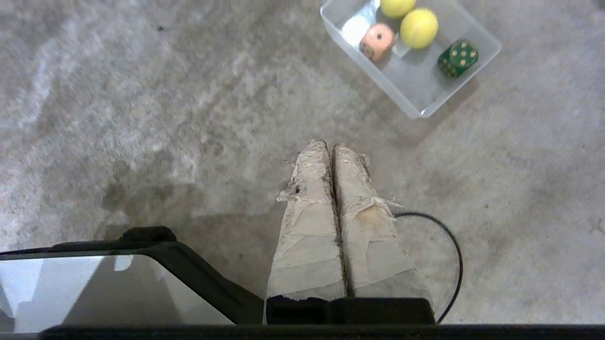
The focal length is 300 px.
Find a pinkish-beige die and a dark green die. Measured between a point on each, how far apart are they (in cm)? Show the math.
Pinkish-beige die: pixel (376, 41), depth ≈ 54.8 cm
Dark green die: pixel (458, 58), depth ≈ 53.4 cm
Difference in the image plane ≈ 14.6 cm
Depth difference = 54.8 - 53.4 = 1.4 cm
Total distance = √(difference in the image plane² + depth difference²) = √(14.6² + 1.4²) = 14.7 cm
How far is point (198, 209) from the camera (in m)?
0.619
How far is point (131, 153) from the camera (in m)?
0.635
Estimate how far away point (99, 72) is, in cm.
64.8
